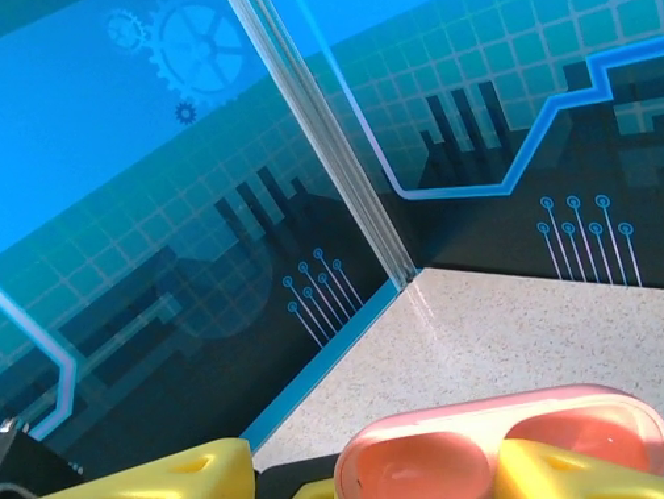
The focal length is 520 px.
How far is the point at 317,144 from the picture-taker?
2.815 ft

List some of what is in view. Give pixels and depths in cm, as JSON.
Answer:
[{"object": "post", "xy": [326, 149], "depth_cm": 86.3}, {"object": "open lid", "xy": [497, 458], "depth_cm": 8.9}]

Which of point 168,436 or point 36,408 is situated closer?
point 36,408

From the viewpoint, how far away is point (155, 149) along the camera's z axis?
2.378 feet

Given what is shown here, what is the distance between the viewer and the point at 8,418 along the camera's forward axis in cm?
63.6

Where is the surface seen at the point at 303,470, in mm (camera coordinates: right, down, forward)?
(-7, 56, 128)

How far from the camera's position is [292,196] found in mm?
848

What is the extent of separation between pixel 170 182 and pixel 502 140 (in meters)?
0.452

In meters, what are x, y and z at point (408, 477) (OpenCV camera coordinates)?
(0.014, 0.043, 0.095)

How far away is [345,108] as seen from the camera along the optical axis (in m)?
0.816

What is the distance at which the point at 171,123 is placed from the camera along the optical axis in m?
0.735

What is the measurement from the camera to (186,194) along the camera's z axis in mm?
750

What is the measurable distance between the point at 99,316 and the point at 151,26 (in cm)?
39.2

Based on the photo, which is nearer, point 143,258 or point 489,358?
point 489,358

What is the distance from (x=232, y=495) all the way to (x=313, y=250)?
79.3 centimetres

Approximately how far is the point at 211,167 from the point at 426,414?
71.8 centimetres

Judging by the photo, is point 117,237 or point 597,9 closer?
point 597,9

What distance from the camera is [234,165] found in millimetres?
789
